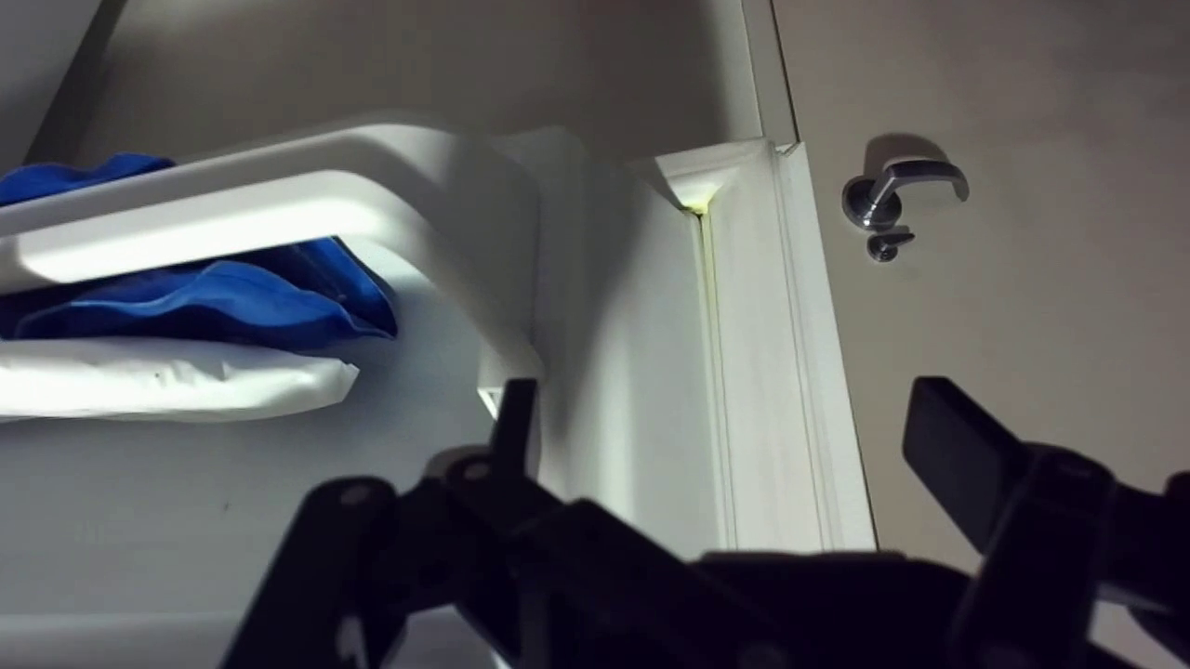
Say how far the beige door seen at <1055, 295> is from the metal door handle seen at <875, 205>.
245 mm
